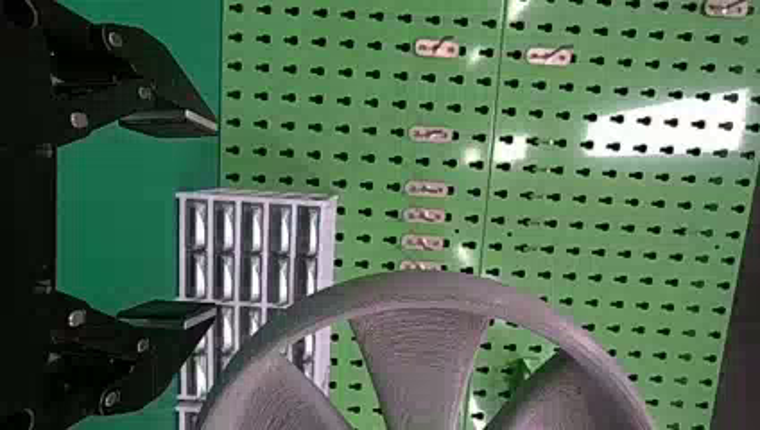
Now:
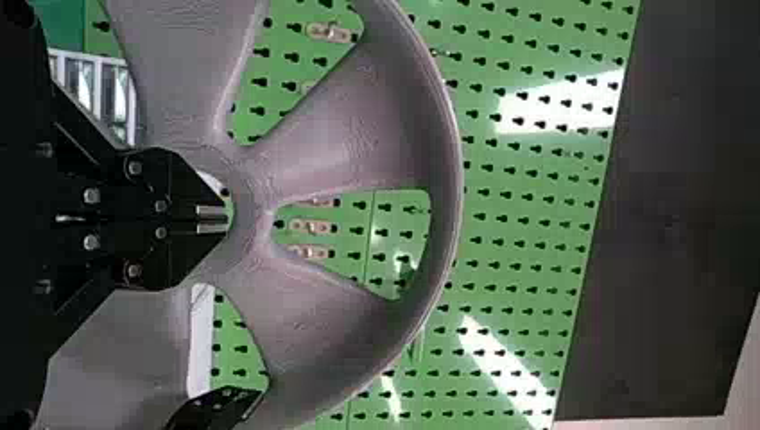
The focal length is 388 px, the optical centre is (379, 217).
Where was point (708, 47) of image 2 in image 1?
out of view
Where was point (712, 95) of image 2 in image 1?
out of view
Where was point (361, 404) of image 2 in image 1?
out of view
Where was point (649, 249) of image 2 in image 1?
out of view
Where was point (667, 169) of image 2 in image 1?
out of view
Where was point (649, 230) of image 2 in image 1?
out of view
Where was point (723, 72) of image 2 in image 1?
out of view
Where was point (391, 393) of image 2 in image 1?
out of view
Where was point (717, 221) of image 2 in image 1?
out of view
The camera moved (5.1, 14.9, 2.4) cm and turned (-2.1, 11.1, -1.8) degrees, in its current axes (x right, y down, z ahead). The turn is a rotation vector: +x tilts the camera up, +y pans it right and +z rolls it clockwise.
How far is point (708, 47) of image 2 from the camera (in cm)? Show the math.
In image 1: out of view, so can't triangulate
Depth by eye ≈ 88.3 cm
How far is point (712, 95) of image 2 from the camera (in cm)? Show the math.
In image 1: out of view, so can't triangulate
Depth by eye ≈ 91.0 cm
